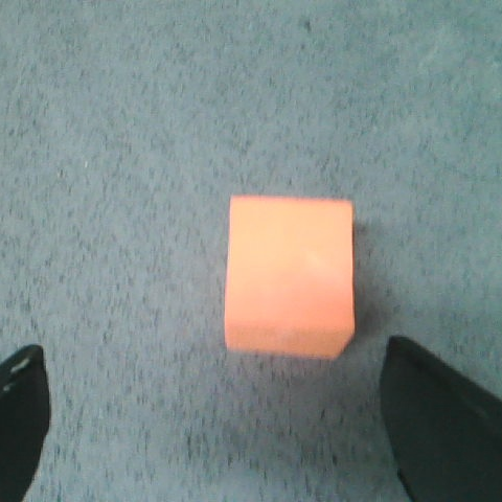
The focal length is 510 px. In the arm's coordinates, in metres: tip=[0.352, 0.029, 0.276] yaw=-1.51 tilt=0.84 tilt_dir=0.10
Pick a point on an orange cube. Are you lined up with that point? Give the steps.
Orange cube: pixel (290, 276)
Where the gripper would land, going straight down: (242, 451)
Error right in the picture ≈ 0.026 m
Error up in the picture ≈ 0.068 m
Picture right, in the arm's axes = (cos(yaw), sin(yaw)) = (cos(-1.51), sin(-1.51)) = (0.061, -0.998)
Picture up, in the arm's axes = (-sin(yaw), cos(yaw)) = (0.998, 0.061)
Move = error right · picture right + error up · picture up = 0.026 · (0.061, -0.998) + 0.068 · (0.998, 0.061) = (0.069, -0.022) m
New position = tip + move = (0.352, 0.029) + (0.069, -0.022) = (0.421, 0.007) m
Length of the move = √(0.069² + (-0.022)²) = 0.072 m
Lined up (within 0.02 m)? 0.072 ≥ 0.02, so no
